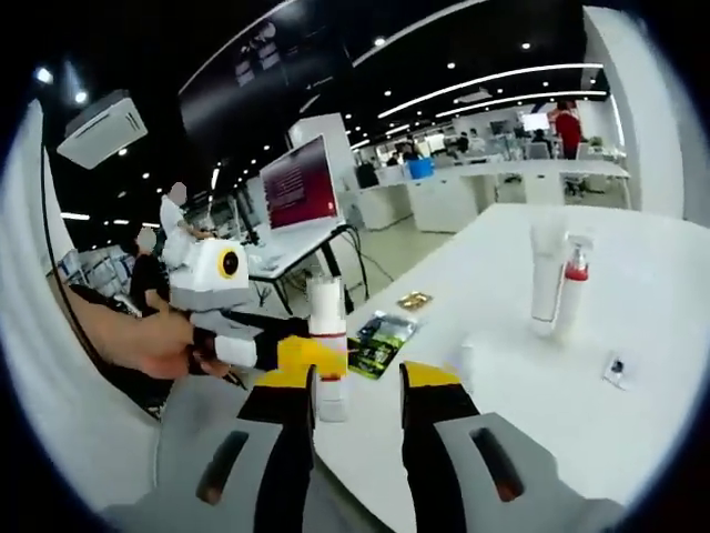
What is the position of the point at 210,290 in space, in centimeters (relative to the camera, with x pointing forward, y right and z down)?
(17.0, -12.4, 2.4)

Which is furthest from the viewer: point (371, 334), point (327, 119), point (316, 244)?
point (327, 119)

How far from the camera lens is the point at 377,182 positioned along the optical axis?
364.5cm

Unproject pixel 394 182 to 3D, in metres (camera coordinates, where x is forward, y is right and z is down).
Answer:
(3.193, 0.534, -1.135)

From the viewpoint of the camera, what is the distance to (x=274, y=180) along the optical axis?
2.326ft

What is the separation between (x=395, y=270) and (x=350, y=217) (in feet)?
7.953

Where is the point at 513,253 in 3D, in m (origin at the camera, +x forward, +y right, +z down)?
(0.536, 0.423, -0.023)

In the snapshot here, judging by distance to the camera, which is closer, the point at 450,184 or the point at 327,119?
the point at 450,184

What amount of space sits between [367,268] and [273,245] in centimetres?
205.3

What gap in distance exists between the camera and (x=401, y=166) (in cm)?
325.2

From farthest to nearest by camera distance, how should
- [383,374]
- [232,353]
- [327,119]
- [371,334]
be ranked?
1. [327,119]
2. [371,334]
3. [383,374]
4. [232,353]

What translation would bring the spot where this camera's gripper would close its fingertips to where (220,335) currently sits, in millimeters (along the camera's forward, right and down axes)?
(13, -108, -3)

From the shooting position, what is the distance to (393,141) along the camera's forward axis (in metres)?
5.051

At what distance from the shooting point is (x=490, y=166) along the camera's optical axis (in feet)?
8.738

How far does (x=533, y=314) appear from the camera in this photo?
28.7 centimetres

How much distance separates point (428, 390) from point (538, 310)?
0.321 m

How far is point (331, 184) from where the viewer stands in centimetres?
56.9

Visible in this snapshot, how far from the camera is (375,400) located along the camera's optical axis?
300mm

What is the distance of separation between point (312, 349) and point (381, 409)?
0.210m

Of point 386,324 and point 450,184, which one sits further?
point 450,184

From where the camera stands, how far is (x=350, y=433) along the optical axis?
0.837ft

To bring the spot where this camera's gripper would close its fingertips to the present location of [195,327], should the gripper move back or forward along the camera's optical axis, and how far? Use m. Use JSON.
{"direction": "forward", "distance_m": 0.026}

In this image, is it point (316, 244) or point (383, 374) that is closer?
point (383, 374)

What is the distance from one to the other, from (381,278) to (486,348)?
2000 mm

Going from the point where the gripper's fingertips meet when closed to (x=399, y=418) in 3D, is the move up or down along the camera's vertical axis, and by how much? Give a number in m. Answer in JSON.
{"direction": "down", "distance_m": 0.151}

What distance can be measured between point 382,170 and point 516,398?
11.776 feet

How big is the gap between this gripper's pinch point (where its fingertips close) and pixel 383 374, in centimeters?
25.0
